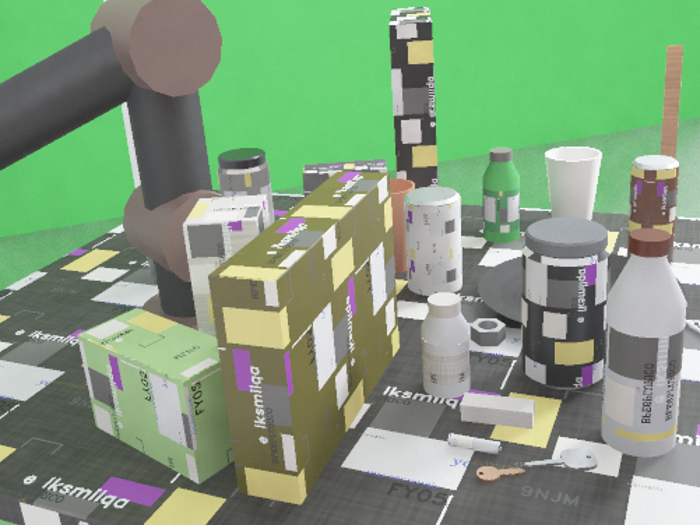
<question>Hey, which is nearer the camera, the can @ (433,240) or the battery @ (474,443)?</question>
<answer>The battery</answer>
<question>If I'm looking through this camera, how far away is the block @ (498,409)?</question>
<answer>About 746 millimeters</answer>
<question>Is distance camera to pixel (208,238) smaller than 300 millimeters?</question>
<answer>No</answer>
